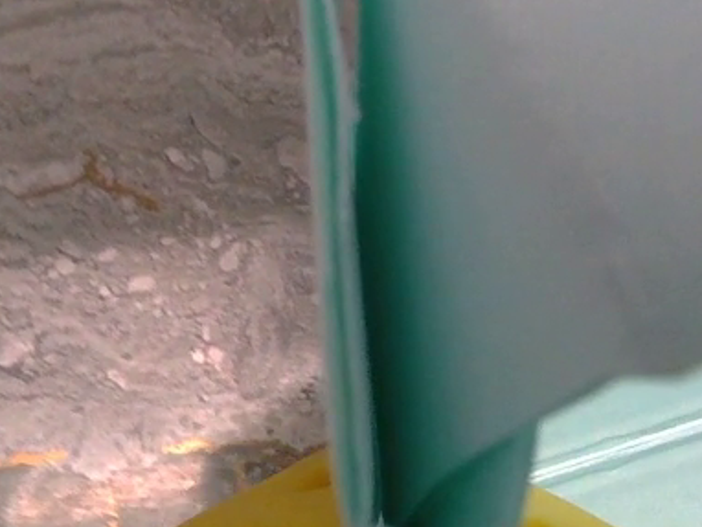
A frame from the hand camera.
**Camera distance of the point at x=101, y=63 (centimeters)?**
Somewhere near 11.3 cm.

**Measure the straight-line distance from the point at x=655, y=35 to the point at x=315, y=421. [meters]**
About 0.097 m.

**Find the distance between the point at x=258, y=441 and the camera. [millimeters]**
Roughly 141 mm.

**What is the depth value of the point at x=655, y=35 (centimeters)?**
12.8 cm from the camera.

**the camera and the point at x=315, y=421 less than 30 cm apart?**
yes

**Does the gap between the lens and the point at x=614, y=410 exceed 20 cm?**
no

